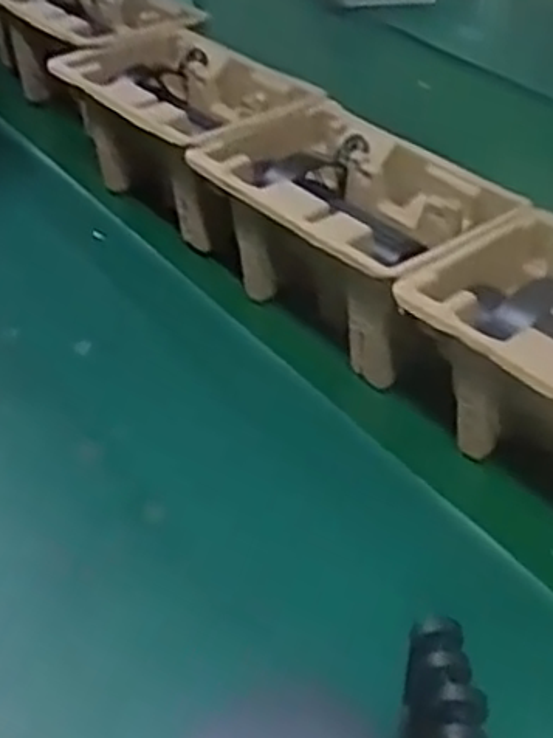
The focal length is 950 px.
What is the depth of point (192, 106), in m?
0.80
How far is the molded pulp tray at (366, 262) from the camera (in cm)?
72.8
